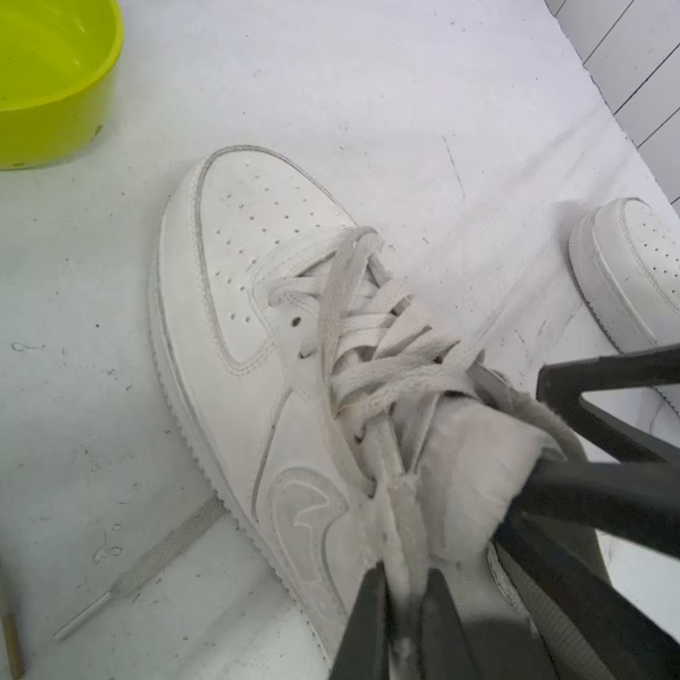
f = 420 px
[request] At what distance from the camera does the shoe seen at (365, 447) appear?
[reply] 10.5 centimetres
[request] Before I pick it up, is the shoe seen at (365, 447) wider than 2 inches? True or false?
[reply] true
